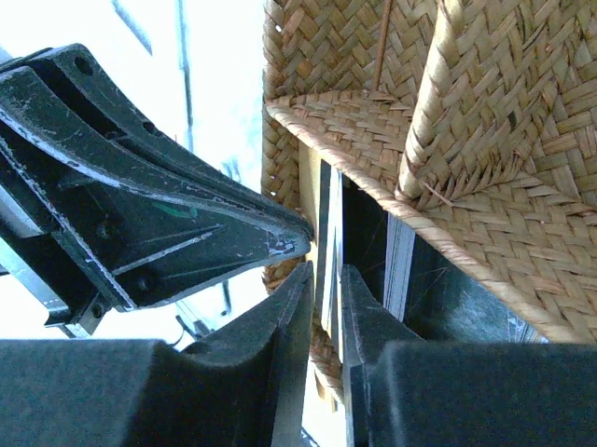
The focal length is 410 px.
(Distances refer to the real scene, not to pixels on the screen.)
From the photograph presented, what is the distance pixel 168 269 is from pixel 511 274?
145 mm

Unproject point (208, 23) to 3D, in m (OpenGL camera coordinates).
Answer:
(-0.076, 0.171, -0.353)

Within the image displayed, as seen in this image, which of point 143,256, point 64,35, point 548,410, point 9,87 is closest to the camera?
point 548,410

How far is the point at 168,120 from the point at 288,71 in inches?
13.62

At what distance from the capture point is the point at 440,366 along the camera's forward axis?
0.031m

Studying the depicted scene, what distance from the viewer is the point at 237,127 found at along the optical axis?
1.160 ft

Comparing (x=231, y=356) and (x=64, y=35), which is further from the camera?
(x=64, y=35)

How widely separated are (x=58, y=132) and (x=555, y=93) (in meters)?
0.161

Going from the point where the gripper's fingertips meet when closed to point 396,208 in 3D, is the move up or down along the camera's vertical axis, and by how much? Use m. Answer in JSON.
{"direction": "up", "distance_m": 0.022}

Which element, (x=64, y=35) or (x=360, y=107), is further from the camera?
(x=64, y=35)

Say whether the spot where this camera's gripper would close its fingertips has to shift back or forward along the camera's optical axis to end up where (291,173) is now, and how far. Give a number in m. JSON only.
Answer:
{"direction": "forward", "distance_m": 0.029}

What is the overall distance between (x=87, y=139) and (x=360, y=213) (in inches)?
4.03

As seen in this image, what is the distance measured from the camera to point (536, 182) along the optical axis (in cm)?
12.5

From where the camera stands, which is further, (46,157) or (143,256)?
(143,256)

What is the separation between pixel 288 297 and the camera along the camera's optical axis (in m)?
0.108

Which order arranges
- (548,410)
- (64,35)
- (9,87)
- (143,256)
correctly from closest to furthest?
(548,410) < (9,87) < (143,256) < (64,35)

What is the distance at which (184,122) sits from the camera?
0.470 meters

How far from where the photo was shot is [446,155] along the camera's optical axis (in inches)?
3.95

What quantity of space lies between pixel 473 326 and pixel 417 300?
0.076 feet

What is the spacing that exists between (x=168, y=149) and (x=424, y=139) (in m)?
0.116

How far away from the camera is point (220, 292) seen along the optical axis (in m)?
0.530

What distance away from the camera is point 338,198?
15.8cm

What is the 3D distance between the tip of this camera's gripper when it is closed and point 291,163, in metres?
0.053

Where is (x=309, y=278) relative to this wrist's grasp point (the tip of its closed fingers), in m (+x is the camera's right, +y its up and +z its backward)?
(-0.007, 0.000, 0.020)

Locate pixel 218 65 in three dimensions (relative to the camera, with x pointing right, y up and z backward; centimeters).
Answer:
(-6.8, 13.6, -35.5)

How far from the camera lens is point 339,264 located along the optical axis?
6.62 inches

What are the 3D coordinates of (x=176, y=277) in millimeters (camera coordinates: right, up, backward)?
(-54, -24, -187)
